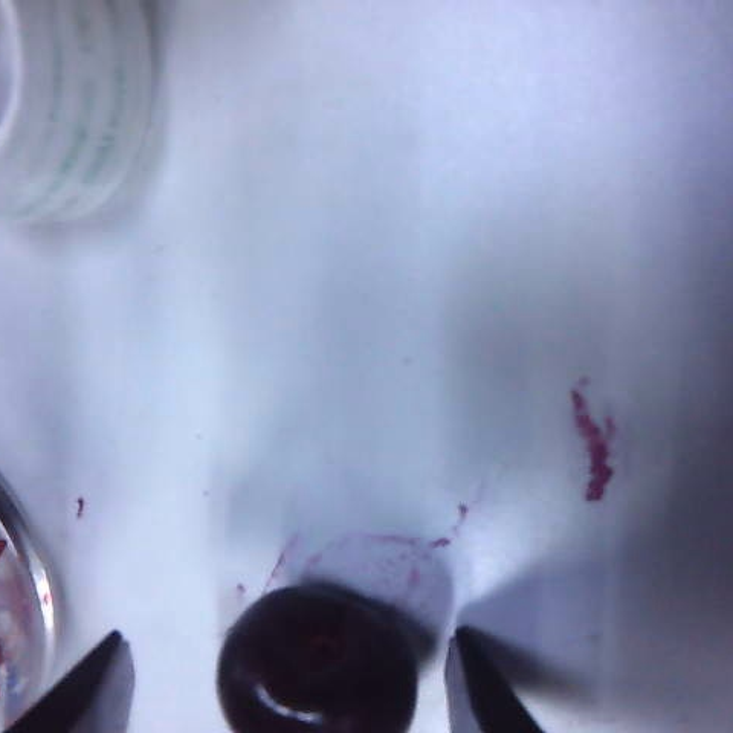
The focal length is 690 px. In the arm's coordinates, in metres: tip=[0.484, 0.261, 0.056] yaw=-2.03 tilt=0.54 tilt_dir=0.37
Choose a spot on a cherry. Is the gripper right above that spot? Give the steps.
Cherry: at (315, 666)
Spot straight below the gripper: (290, 634)
Gap right in the image ~ 0.004 m
Gap up in the image ~ -0.004 m
Image right, in the arm's axes = (cos(yaw), sin(yaw)) = (cos(-2.03), sin(-2.03)) = (-0.443, -0.896)
Image up, in the arm's axes = (-sin(yaw), cos(yaw)) = (0.896, -0.443)
Move = gap right * image right + gap up * image up = 0.004 * (-0.443, -0.896) + (-0.004) * (0.896, -0.443) = (-0.005, -0.002) m
Target = tip + move = (0.484, 0.261) + (-0.005, -0.002) = (0.479, 0.259) m
Length of the move = sqrt((-0.005)**2 + (-0.002)**2) = 0.005 m
Lined up (within 0.02 m)? 0.005 < 0.02, so yes
